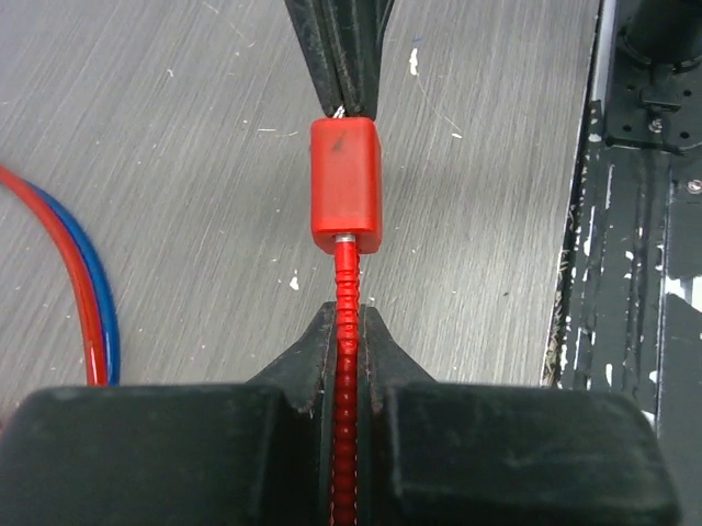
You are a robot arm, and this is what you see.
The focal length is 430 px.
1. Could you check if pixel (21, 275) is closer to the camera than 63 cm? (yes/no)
Yes.
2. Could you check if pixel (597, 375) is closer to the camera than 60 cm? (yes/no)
Yes.
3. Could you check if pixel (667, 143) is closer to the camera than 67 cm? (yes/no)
Yes.
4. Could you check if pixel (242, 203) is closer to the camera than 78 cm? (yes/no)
Yes.
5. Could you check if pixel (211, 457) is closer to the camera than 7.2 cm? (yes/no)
Yes.
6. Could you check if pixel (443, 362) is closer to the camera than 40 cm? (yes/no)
Yes.
